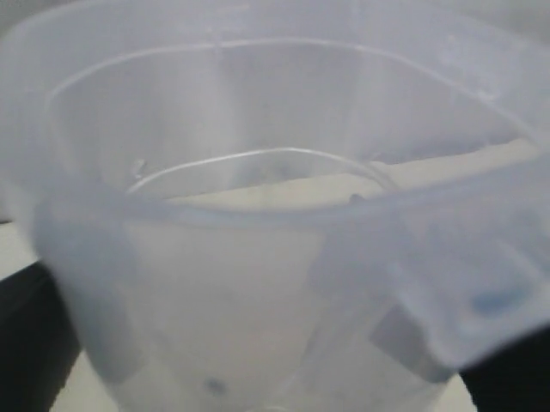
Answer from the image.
From where the picture was taken, point (x=458, y=396) is about 0.20m away.
From where the picture was taken, point (x=248, y=159) is about 0.33m away.
Point (x=482, y=31) lies at roughly 0.32m from the camera.
Along the camera's viewing axis, point (x=192, y=185) is 0.32m out.
The distance from point (x=458, y=396) to point (x=248, y=159) is 0.21m.
